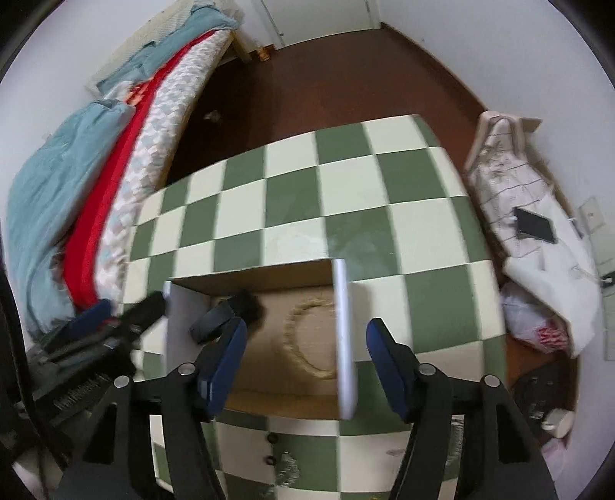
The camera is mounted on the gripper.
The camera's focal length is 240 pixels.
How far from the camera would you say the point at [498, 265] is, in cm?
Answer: 55.2
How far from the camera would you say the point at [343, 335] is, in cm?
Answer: 15.5
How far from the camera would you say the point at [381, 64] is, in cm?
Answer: 99.3
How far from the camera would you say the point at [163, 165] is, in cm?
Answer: 53.6
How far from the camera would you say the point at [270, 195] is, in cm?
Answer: 30.2
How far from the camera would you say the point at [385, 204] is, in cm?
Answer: 25.1
